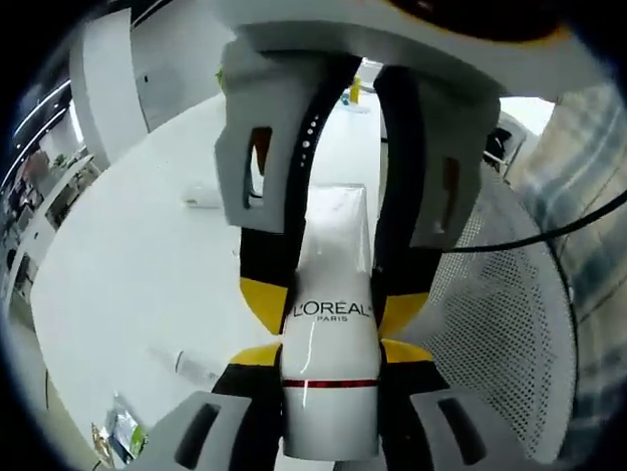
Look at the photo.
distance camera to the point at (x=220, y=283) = 24.3 cm.
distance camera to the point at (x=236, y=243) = 28.5 cm.
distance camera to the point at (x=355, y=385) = 6.4 cm.
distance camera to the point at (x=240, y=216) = 7.0 cm.
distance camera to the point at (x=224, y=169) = 6.2 cm.
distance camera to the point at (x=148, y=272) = 25.0 cm.
